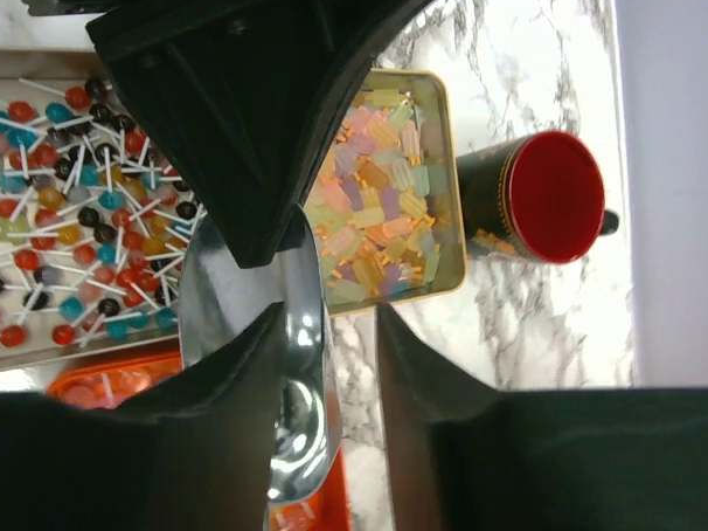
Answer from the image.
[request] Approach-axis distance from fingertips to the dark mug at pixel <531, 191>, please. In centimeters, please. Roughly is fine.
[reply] Around 19 cm
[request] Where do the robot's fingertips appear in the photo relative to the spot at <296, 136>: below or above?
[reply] Below
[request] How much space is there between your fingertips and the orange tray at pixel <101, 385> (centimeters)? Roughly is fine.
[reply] Around 25 cm
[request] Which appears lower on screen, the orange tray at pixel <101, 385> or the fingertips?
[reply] The orange tray at pixel <101, 385>
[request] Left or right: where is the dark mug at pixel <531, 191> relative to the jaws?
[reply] Right
